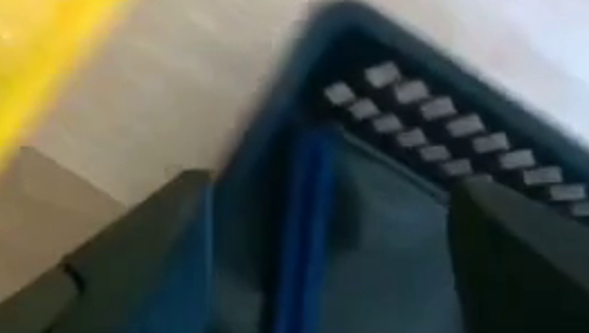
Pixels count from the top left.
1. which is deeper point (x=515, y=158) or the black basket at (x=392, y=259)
the black basket at (x=392, y=259)
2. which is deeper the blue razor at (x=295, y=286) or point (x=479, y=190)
the blue razor at (x=295, y=286)
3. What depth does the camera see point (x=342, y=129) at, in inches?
7.0 in
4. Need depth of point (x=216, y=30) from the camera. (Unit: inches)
7.0 in
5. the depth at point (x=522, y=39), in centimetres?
19.5 cm
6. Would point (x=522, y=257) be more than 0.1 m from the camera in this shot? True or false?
false
